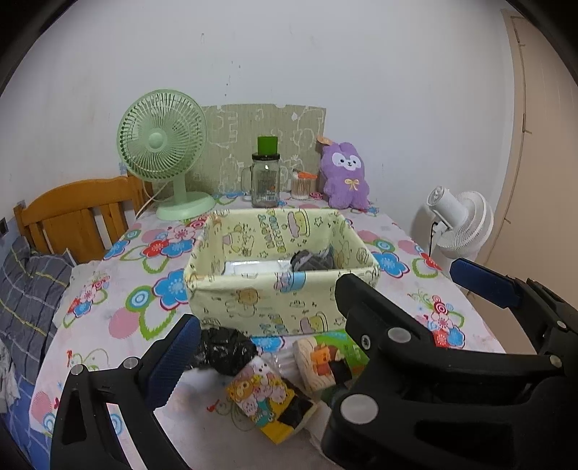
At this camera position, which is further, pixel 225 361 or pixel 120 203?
pixel 120 203

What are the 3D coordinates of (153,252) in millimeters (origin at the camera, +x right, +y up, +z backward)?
(-274, 0, -382)

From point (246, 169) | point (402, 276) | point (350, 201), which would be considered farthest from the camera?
point (246, 169)

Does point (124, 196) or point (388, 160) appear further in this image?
point (388, 160)

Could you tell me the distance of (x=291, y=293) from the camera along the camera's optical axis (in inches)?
8.10

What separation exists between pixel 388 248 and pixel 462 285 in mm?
325

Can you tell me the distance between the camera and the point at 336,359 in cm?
18.7

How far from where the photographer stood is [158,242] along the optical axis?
0.41 meters

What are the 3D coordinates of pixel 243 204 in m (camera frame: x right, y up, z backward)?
(-0.131, 0.134, -0.593)

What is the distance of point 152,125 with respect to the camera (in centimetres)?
33.0

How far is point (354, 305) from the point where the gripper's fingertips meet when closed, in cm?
5.8

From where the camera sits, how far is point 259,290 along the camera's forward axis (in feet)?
0.64

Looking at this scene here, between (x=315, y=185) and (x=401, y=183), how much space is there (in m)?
0.34

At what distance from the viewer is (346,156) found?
0.59m

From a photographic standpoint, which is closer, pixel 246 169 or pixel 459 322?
pixel 459 322

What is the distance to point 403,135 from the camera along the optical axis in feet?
2.08

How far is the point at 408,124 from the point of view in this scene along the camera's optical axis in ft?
2.02

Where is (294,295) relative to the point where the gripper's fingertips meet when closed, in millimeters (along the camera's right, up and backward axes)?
(3, -6, -78)

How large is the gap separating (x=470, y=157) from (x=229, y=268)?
1088 mm

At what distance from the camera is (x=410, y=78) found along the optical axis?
51.1 centimetres

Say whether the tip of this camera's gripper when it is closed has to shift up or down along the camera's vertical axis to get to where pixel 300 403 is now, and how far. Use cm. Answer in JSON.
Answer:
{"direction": "down", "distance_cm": 8.8}

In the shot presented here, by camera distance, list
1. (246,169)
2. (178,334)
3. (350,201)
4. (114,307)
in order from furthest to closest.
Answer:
1. (246,169)
2. (350,201)
3. (114,307)
4. (178,334)

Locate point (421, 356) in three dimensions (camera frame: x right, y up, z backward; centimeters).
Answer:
(3.3, -2.6, -4.5)

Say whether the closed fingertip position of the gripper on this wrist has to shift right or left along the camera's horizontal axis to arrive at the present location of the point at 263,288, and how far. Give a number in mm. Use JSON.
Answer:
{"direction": "left", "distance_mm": 24}

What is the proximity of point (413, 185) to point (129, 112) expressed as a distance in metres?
0.94

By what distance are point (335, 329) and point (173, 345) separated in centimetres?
20.7

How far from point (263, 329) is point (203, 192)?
567 millimetres
